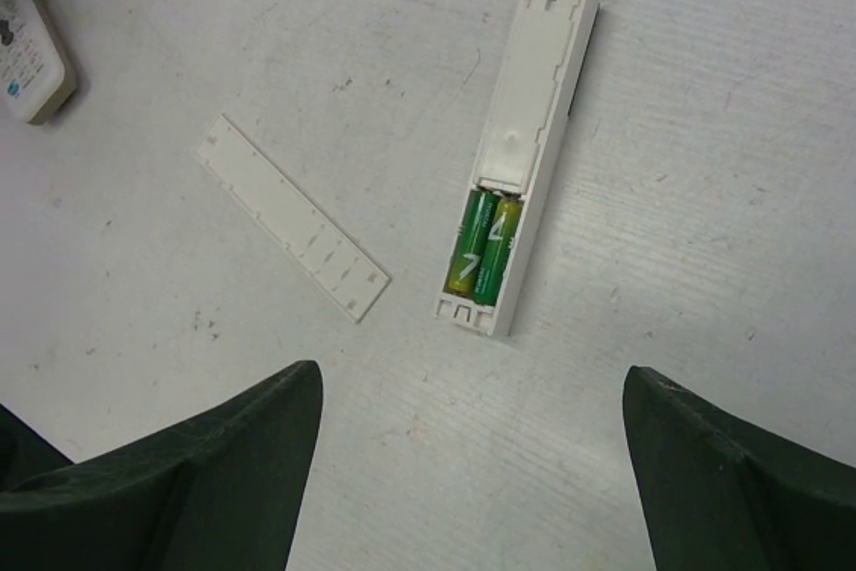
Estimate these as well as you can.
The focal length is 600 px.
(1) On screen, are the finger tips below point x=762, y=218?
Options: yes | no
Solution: yes
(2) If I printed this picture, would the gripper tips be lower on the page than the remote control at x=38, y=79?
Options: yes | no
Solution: yes
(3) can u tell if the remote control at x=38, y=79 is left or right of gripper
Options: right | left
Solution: left
